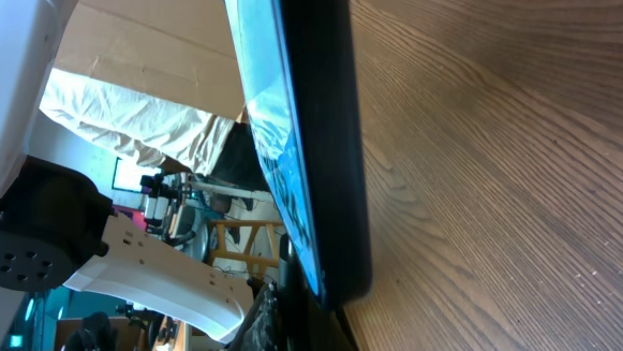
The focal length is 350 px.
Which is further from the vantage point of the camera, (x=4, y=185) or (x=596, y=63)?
(x=4, y=185)

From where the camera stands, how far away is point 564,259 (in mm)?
270

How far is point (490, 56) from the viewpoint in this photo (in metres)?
0.37

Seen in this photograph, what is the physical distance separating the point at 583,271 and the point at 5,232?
1.612ft

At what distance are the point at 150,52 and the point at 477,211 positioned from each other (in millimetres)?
681

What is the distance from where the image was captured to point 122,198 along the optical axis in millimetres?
2459

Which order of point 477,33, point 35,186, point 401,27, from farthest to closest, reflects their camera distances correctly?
1. point 401,27
2. point 477,33
3. point 35,186

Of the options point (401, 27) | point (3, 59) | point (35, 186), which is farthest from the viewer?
point (401, 27)

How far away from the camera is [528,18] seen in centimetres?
33.8

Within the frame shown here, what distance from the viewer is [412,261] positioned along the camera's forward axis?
1.333ft

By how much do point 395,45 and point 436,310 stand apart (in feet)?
1.21

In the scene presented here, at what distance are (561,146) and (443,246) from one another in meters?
0.14

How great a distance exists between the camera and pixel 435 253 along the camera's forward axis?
0.38m

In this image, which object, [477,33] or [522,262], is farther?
[477,33]

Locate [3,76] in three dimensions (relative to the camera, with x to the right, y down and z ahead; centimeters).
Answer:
(-24.9, -8.0, 27.1)

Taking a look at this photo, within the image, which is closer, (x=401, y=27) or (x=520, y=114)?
(x=520, y=114)

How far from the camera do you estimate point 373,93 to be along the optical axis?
550 mm

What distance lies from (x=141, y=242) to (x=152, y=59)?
1.526 feet

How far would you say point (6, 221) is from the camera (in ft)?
1.05

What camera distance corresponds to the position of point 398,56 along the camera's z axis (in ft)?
1.68

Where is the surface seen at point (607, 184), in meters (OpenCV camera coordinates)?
(0.213, 0.006, 0.256)

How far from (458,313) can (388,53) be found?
37.5 cm

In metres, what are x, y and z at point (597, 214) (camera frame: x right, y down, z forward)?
(0.208, 0.028, 0.257)
